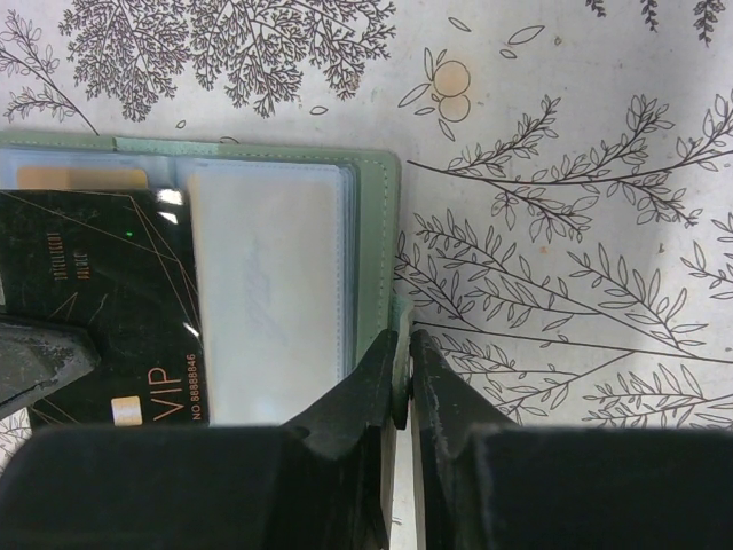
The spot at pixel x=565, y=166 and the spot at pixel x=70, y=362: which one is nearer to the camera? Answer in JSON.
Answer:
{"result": "spot at pixel x=565, y=166"}
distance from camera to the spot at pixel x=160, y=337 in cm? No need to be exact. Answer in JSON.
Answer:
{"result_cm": 17}
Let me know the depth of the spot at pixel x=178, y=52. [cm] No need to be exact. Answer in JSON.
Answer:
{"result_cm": 16}
